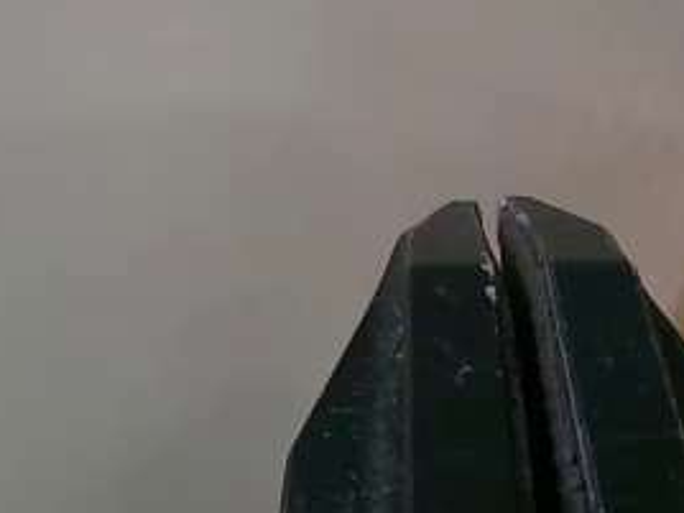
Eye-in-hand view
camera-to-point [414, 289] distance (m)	0.07
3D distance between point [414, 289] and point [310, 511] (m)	0.02
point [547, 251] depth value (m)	0.08
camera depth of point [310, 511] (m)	0.06
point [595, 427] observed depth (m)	0.06
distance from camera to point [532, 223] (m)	0.08
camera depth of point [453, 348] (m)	0.07
